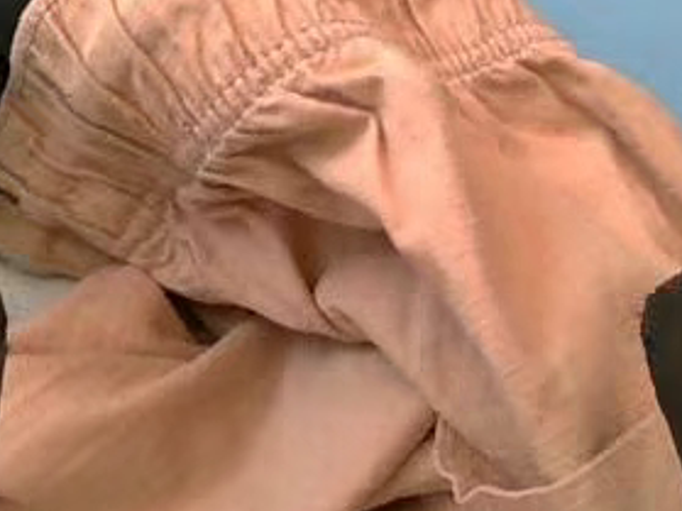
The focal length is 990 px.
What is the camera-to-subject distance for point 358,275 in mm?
170

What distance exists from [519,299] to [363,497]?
5.4 cm

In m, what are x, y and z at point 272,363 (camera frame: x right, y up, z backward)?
(-0.014, -0.022, -0.201)

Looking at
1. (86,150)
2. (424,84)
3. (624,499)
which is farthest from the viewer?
(86,150)

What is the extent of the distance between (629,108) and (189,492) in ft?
0.358

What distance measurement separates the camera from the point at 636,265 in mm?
169

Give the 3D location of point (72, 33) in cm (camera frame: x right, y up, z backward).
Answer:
(-4.5, 3.7, -16.2)

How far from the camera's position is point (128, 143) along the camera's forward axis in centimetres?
17.3

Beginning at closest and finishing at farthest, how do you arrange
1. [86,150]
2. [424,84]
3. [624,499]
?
[624,499] → [424,84] → [86,150]

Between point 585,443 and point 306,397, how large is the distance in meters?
0.072

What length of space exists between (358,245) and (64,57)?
0.059 meters

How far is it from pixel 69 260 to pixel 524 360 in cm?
11.8

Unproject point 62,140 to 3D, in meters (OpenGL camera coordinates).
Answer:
(-0.053, 0.022, -0.185)

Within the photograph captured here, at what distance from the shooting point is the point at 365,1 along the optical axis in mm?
177

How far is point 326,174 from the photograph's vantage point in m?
0.154

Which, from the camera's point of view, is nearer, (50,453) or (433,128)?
(433,128)

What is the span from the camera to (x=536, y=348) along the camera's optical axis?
0.438 feet

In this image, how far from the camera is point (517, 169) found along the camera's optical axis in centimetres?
16.9

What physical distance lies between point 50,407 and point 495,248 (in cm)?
9.3

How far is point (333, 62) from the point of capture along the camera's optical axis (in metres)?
0.159

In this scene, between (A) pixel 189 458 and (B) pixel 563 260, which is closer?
(B) pixel 563 260

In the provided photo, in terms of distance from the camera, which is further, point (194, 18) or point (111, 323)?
point (111, 323)

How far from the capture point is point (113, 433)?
185 mm
